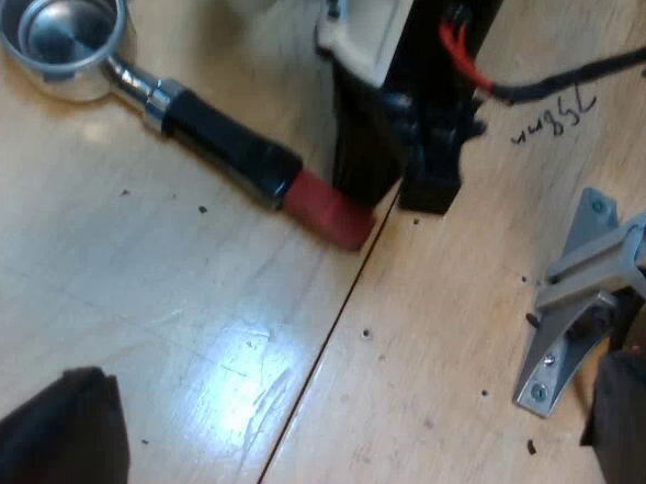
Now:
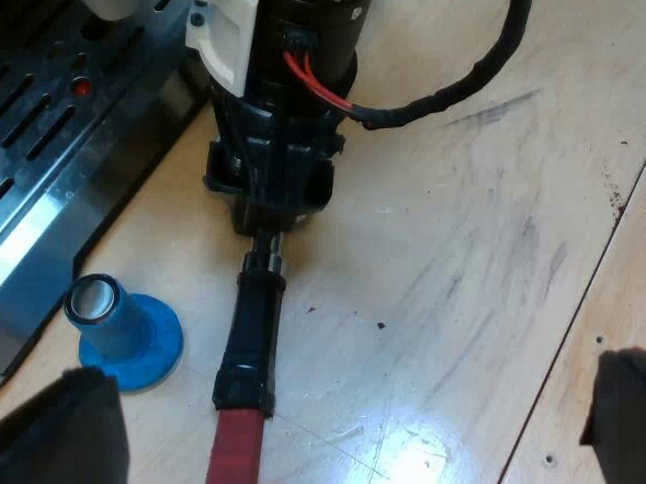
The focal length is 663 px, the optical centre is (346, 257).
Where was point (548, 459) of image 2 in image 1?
[365, 333]
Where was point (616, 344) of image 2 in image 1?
[431, 225]
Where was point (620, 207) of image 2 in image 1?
hidden
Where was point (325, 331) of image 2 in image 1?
[141, 217]
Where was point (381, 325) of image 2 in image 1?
[202, 209]
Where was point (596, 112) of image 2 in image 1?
out of view
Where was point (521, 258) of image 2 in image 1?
hidden
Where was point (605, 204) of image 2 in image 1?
hidden
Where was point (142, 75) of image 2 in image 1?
out of view
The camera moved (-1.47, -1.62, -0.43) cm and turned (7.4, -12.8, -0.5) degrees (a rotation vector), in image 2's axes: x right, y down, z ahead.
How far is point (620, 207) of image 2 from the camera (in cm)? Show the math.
In image 1: hidden, so can't triangulate
Depth by eye ≈ 39.0 cm
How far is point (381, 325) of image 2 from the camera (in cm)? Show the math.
In image 1: (202, 209)
Lens distortion: small
Corrected for the turn = (202, 209) rotated by (-7.4, 12.8, 0.5) degrees = (353, 295)
Parallax in y = 295 - 325 = -30 px
Pixels from centre = 295 - 257 = 38 px
Depth = (focal length · move down - pixels from centre · move ahead) / parallax = (663 · (-1.62) - 38 · (-0.43)) / (-30) = (-1074.06 - (-16.34)) / (-30) = -1057.72 / (-30) = 35.3 cm
